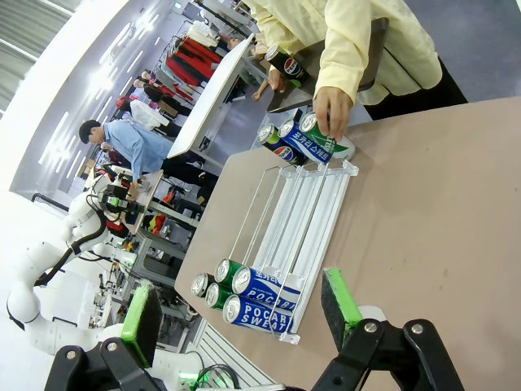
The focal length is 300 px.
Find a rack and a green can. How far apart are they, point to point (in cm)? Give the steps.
Rack: at (299, 213), depth ≈ 68.5 cm
Green can: at (343, 150), depth ≈ 62.1 cm
Gap across the image ≈ 16.5 cm
Depth gap = 68.5 - 62.1 = 6.4 cm
Straight-line distance = √(gap across the image² + depth gap²) = √(16.5² + 6.4²) = 17.7 cm
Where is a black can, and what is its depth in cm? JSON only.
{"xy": [278, 57], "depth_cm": 70.0}
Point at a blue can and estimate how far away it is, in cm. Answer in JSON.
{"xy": [241, 311], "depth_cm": 48.4}
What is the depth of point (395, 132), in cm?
55.4
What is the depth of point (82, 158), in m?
3.864
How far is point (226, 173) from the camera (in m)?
1.167
